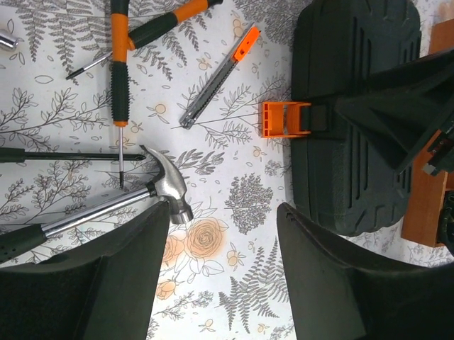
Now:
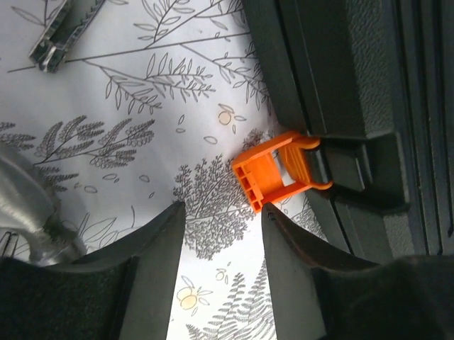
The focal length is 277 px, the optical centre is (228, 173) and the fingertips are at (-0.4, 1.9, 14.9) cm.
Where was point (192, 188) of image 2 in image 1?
[239, 189]
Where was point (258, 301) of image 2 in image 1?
[271, 269]
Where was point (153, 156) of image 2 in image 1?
[222, 170]
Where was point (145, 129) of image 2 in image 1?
[219, 156]
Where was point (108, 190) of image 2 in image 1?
[200, 186]
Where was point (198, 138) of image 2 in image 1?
[243, 163]
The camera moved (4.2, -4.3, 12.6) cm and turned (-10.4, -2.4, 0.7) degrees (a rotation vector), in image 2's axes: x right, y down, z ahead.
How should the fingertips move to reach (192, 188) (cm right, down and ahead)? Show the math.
Same point in image 1: (239, 189)
Lens distortion: small
Without the rotation = (239, 189) rotated by (10.4, 2.4, -0.7) degrees = (251, 138)
Disparity in x = 251 - 192 = 59 px
Pixels from centre = 251 - 228 = 23 px
Depth = (focal length · move right - pixels from centre · move ahead) / disparity = (277 · 4.2 - 23 · 12.6) / 59 = (1163.4 - 289.8) / 59 = 873.6 / 59 = 14.8 cm
Right of the camera = (x - centre x) · depth / focal length = (192 - 228) · 14.8 / 277 = -1.9 cm
Down from the camera = (y - centre y) · depth / focal length = (188 - 173) · 14.8 / 277 = 0.8 cm
From the fingertips = (right, down, depth) - fingertips = (-1.9, 0.8, 14.8) - (-0.4, 1.9, 14.9) = (-1.5, -1.1, -0.1) cm
Between the fingers? maybe
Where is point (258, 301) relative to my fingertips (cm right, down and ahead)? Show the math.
Same point in image 1: (271, 269)
Lens distortion: small
Without the rotation = (271, 269) rotated by (10.4, 2.4, -0.7) degrees = (282, 215)
Disparity in y = 215 - 301 = -86 px
Pixels from centre = 215 - 173 = 42 px
Depth = (focal length · move down - pixels from centre · move ahead) / disparity = (277 · (-4.3) - 42 · 12.6) / (-86) = (-1191.1 - 529.2) / (-86) = -1720.3 / (-86) = 20.0 cm
Right of the camera = (x - centre x) · depth / focal length = (258 - 228) · 20.0 / 277 = 2.2 cm
Down from the camera = (y - centre y) · depth / focal length = (301 - 173) · 20.0 / 277 = 9.2 cm
From the fingertips = (right, down, depth) - fingertips = (2.2, 9.2, 20.0) - (-0.4, 1.9, 14.9) = (2.6, 7.3, 5.1) cm
Between the fingers? no
